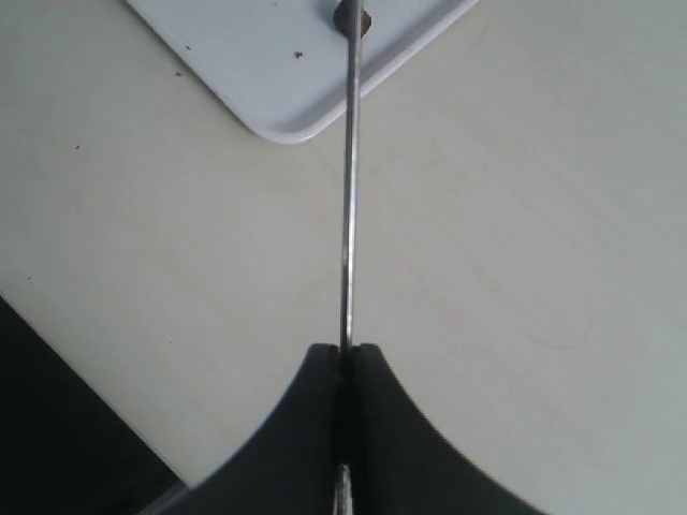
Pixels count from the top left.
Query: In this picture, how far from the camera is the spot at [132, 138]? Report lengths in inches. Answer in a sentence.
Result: In this image, the depth of the spot at [132, 138] is roughly 13.1 inches.
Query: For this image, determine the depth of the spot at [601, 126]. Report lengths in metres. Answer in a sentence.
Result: The camera is separated from the spot at [601, 126] by 0.370 metres.
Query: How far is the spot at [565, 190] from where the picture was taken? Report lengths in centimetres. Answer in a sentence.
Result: From the lens, the spot at [565, 190] is about 35.5 centimetres away.
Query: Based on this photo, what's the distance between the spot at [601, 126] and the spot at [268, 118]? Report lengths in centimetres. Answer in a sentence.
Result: Between the spot at [601, 126] and the spot at [268, 118], the distance is 22.9 centimetres.
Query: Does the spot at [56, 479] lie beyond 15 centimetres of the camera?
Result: yes
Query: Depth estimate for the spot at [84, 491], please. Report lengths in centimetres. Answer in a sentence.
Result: Relative to the camera, the spot at [84, 491] sits at a depth of 28.9 centimetres.
